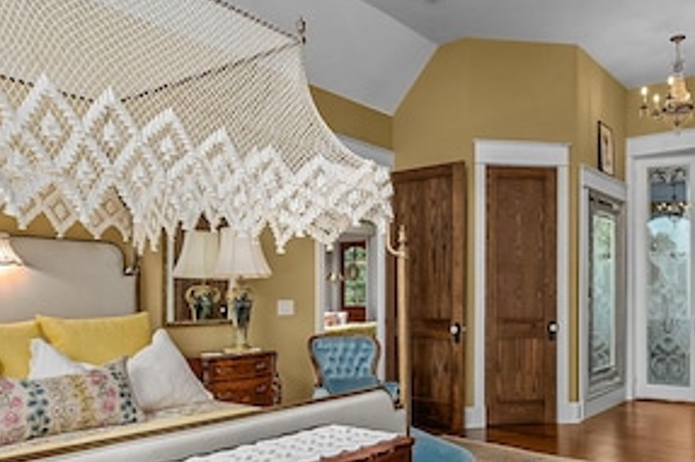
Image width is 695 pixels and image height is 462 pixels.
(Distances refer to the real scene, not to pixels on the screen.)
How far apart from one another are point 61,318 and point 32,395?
115 cm

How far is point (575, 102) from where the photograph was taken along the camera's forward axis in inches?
236

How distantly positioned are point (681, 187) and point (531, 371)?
122 inches

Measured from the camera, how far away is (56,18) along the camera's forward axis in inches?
90.5

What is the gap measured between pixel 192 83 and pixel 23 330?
173 cm

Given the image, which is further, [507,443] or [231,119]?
[507,443]

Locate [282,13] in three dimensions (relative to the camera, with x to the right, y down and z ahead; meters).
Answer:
(-0.44, -1.52, 4.75)

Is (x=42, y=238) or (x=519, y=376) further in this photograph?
(x=519, y=376)

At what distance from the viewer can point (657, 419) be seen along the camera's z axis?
588 centimetres

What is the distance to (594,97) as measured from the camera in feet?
21.0

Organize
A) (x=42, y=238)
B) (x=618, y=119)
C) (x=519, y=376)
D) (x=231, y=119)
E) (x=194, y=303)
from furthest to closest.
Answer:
(x=618, y=119)
(x=519, y=376)
(x=194, y=303)
(x=42, y=238)
(x=231, y=119)

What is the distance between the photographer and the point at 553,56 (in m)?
6.03

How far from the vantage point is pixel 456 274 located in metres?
5.83

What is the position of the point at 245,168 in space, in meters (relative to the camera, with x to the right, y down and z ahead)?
(-0.40, -0.24, 2.67)

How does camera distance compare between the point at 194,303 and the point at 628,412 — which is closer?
the point at 194,303

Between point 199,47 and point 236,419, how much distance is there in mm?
1502

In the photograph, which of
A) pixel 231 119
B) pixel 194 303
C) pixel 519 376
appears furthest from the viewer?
pixel 519 376

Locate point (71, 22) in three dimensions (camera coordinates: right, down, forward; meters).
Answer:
(-0.93, -0.70, 2.36)

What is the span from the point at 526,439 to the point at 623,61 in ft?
12.8

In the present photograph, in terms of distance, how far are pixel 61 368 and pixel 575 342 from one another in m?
4.44

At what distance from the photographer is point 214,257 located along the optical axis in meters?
4.49

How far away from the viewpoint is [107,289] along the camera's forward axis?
13.5ft

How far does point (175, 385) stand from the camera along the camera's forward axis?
3505mm
